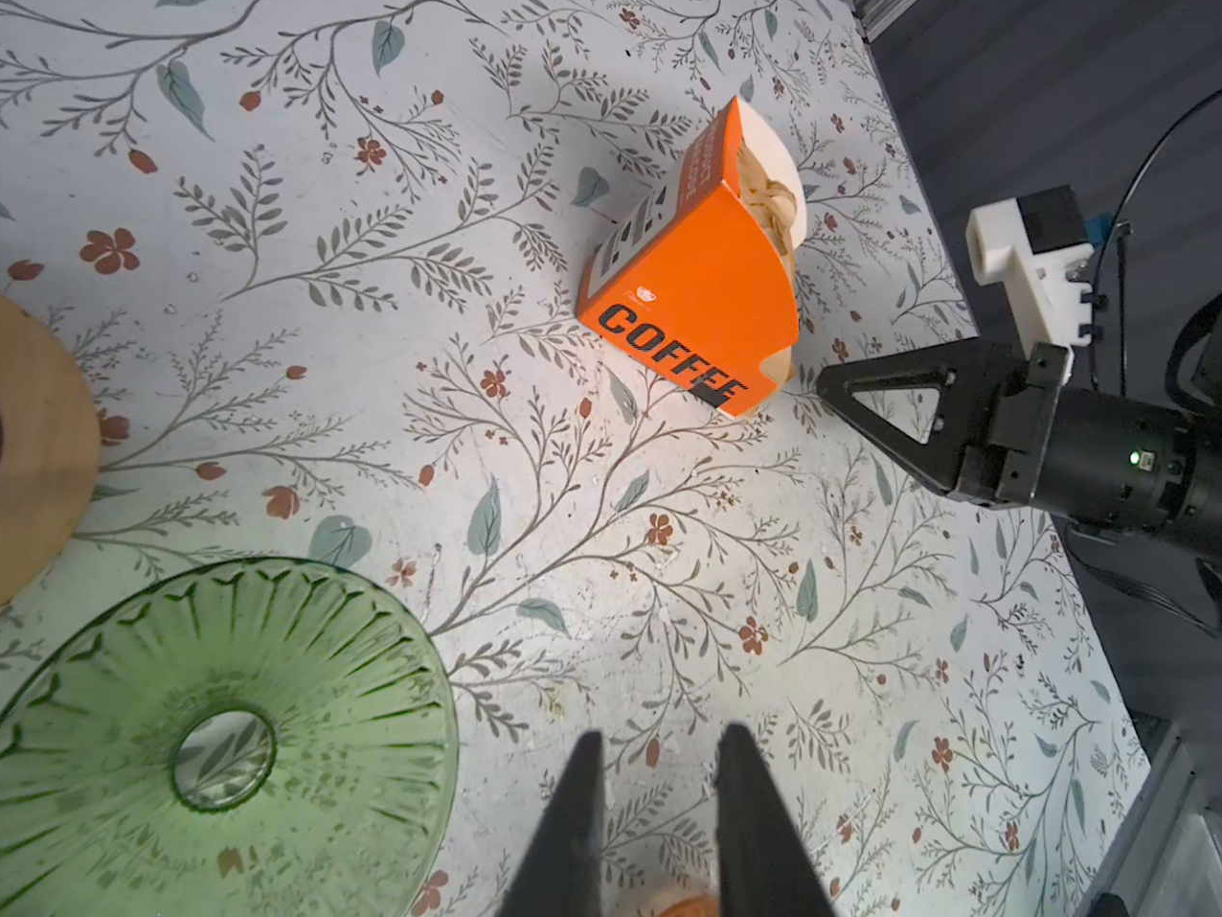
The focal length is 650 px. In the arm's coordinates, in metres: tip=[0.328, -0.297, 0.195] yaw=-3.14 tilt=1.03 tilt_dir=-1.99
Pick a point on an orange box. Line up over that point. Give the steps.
Orange box: pixel (690, 278)
Spot straight below the gripper: (432, 749)
Gap right in the picture ≈ 0.090 m
Gap up in the picture ≈ 0.176 m
Picture right, in the arm's axes = (cos(yaw), sin(yaw)) = (cos(-3.14), sin(-3.14)) = (-1.000, -0.002)
Picture up, in the arm's axes = (-sin(yaw), cos(yaw)) = (0.002, -1.000)
Move = gap right × picture right + gap up × picture up = 0.090 × (-1.000, -0.002) + 0.176 × (0.002, -1.000) = (-0.090, -0.176) m
New position = tip + move = (0.328, -0.297) + (-0.090, -0.176) = (0.238, -0.473) m
Length of the move = √((-0.090)² + (-0.176)²) = 0.198 m
Lined up already (within 0.02 m)? 0.198 ≥ 0.02, so no
